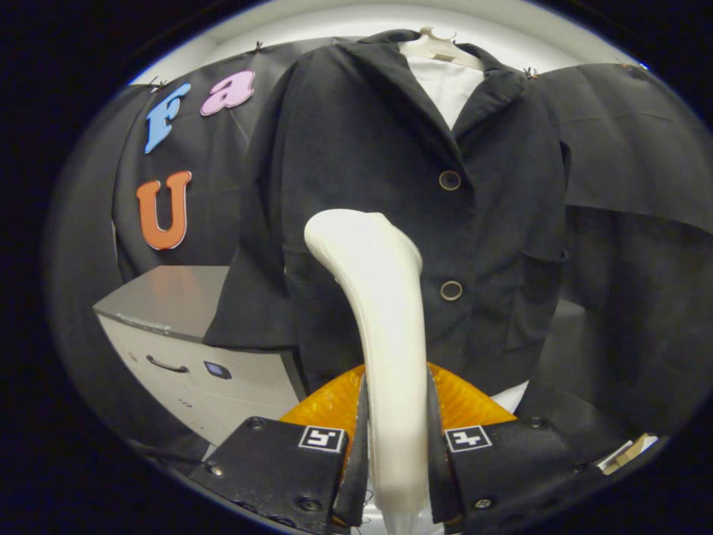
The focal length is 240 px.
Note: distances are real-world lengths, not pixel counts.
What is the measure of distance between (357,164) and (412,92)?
10.7 centimetres

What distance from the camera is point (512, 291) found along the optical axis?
239 millimetres

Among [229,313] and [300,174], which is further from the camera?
[229,313]

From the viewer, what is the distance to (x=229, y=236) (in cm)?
68.4

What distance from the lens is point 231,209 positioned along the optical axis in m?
0.66

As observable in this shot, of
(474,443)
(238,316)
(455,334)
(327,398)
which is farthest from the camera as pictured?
(238,316)

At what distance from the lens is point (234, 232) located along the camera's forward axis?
0.68 meters

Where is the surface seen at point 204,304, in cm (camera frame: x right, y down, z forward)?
(-27.3, 7.0, 35.4)

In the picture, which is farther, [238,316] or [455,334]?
[238,316]

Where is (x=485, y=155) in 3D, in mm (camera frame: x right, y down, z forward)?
(135, -145, 208)

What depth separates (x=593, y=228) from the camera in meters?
0.49

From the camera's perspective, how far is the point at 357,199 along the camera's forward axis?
0.685 feet

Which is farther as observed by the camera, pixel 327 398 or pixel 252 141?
pixel 252 141

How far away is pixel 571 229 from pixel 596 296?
301 mm

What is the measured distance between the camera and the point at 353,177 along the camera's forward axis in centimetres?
20.6

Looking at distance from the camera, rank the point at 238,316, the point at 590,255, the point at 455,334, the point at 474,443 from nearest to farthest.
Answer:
the point at 474,443 → the point at 455,334 → the point at 238,316 → the point at 590,255

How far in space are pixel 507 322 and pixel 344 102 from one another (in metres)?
0.35

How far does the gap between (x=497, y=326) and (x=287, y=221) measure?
0.27 meters

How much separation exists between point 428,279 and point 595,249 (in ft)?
2.52

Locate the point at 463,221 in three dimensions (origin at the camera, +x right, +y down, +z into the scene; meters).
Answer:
(0.104, -0.053, 0.216)

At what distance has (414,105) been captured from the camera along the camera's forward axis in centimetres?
17.7

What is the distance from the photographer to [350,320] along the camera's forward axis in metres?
0.22

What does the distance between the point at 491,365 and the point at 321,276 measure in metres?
0.26
